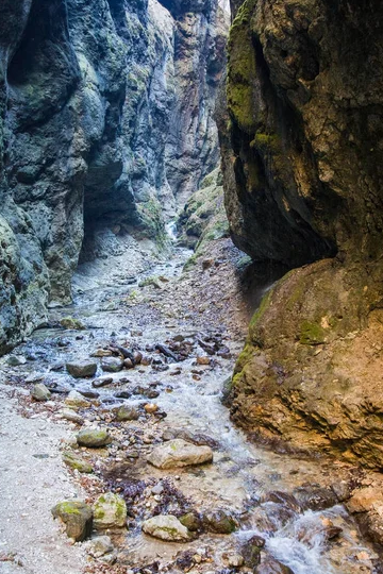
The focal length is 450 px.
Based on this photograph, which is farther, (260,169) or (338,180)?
(260,169)

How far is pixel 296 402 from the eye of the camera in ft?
21.6

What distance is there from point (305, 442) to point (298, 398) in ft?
2.07

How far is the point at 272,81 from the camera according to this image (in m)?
8.14

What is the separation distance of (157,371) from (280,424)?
4.12 m

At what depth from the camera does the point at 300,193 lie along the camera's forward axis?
8.14m

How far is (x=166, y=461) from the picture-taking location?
19.5 ft

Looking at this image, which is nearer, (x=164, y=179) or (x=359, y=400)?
(x=359, y=400)

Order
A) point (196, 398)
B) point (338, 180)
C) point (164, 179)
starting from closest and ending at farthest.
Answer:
point (338, 180) < point (196, 398) < point (164, 179)

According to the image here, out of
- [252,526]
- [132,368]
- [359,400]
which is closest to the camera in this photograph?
[252,526]

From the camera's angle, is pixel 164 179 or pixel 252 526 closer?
pixel 252 526

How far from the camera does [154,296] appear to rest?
19503 millimetres

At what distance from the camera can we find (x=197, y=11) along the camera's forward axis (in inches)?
1863

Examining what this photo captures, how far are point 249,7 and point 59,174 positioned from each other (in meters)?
11.5

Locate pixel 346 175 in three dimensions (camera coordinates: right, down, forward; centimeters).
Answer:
(247, -177, 709)

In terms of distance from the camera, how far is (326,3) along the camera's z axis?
20.6ft

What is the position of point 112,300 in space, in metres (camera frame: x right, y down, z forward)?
(-3.47, 0.58, 19.59)

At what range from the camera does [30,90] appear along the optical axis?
1779cm

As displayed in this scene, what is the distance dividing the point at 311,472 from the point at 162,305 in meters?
12.4

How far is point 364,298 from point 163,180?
3893 cm

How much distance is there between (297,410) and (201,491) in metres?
1.95

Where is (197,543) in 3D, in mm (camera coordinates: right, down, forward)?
(58, 2566, 4444)

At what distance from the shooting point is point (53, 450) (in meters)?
6.00
